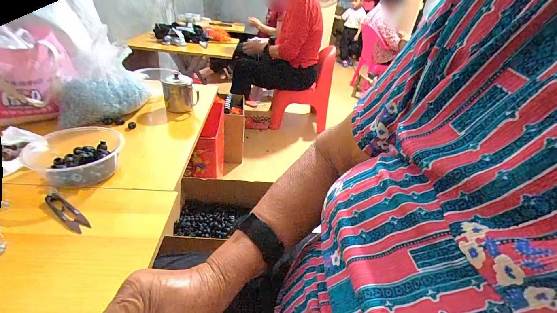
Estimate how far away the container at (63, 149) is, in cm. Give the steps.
Edge pixels: (20, 156), (121, 150)
Physical size ~ 18.8 cm
Size in the image = sqrt((121 - 20)**2 + (156 - 150)**2) = 101 px
Focal length ~ 250 px
Distance = focal length * physical size / size in the image = 250 * 18.8 / 101 = 46.5 cm
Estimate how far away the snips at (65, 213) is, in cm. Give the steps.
Edge pixels: (51, 192), (90, 228)
Physical size ~ 7.9 cm
Size in the image = sqrt((90 - 51)**2 + (228 - 192)**2) = 53 px
Distance = focal length * physical size / size in the image = 250 * 7.9 / 53 = 37.3 cm
